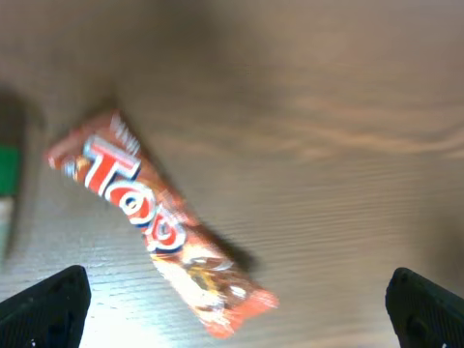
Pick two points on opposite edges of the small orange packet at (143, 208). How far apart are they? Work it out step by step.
True size ≈ 17.5 cm
Opposite edges: (77, 130), (241, 323)
Size in pixels = √((241 − 77)² + (323 − 130)²) = 253 px
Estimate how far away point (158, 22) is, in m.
0.228
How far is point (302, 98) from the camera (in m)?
0.275
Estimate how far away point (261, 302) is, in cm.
23.4
